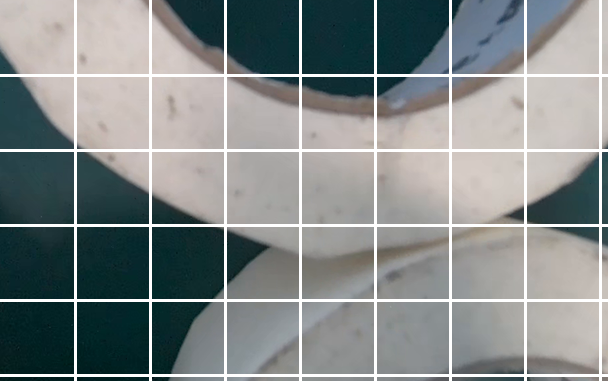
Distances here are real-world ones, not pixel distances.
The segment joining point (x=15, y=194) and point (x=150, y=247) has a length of 2.7cm.
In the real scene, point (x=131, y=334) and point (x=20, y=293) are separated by 2.3cm, point to point.
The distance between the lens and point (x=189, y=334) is 9.2cm.
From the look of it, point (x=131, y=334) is 9.1cm from the camera.
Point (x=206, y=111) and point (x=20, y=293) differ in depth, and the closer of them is point (x=206, y=111).
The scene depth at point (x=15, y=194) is 8.1cm.
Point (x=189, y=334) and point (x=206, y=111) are 4.9cm apart.
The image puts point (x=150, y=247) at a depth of 8.9cm.
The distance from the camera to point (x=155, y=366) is 9.4cm.
